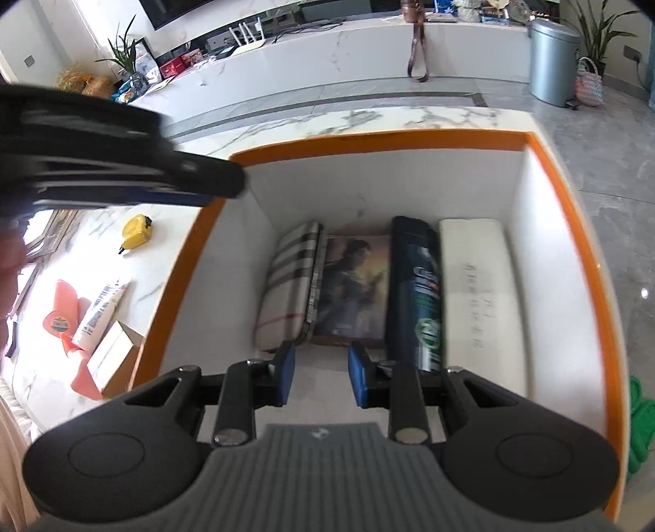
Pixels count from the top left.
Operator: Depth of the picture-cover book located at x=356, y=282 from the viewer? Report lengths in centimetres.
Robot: 23.0 centimetres
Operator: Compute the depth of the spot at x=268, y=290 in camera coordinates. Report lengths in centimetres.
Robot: 24.3 centimetres
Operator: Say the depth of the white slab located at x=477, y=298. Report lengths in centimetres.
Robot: 19.5 centimetres
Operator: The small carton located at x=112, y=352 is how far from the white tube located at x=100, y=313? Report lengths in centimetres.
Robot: 13.0 centimetres
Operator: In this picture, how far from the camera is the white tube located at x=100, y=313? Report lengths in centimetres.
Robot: 30.8 centimetres
